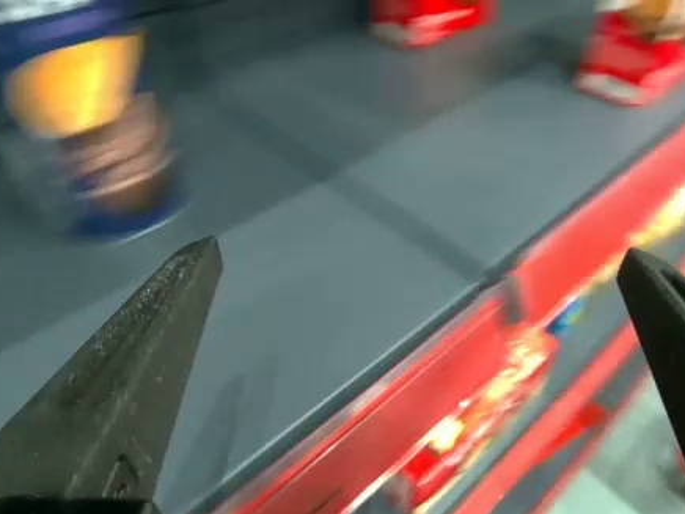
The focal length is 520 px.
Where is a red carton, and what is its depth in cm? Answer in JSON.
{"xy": [632, 69], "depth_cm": 37.5}
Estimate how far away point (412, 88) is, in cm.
39.1
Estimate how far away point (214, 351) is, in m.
0.240
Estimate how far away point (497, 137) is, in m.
0.345
